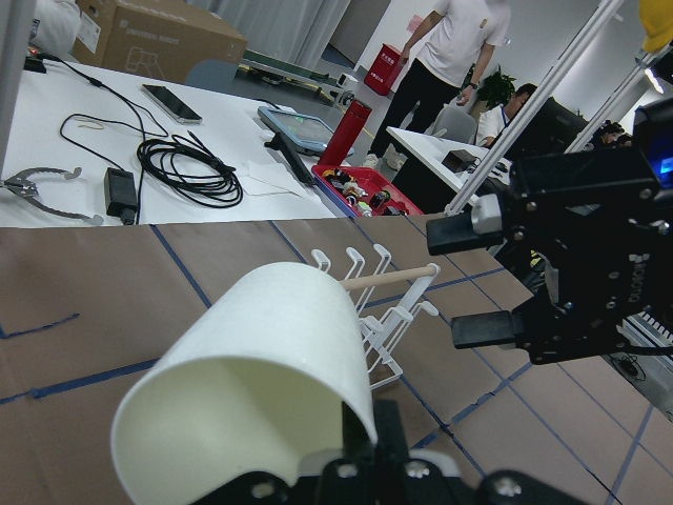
What is the depth value of the point at x=293, y=430?
A: 297 millimetres
B: 474 millimetres
C: 186 millimetres
C

how about the point at x=505, y=323, is it farther than 100 millimetres from the camera
A: No
B: Yes
B

Give me the depth of the point at x=204, y=437.
A: 89 millimetres
B: 165 millimetres
B

Tell me the depth offset from the point at x=437, y=461 to the point at x=188, y=280.
A: 264 millimetres
B: 412 millimetres
C: 644 millimetres
D: 169 millimetres
B

Distance of the point at x=498, y=421 from the lens?
A: 116 millimetres
B: 220 millimetres
C: 418 millimetres
D: 795 millimetres
D

Need depth of the point at x=120, y=61 from the camera.
A: 1427 millimetres
B: 4824 millimetres
C: 8870 millimetres
D: 2623 millimetres
D

Let me check the distance from the point at x=505, y=323 to the point at x=188, y=280.
A: 486 millimetres
B: 775 millimetres
A

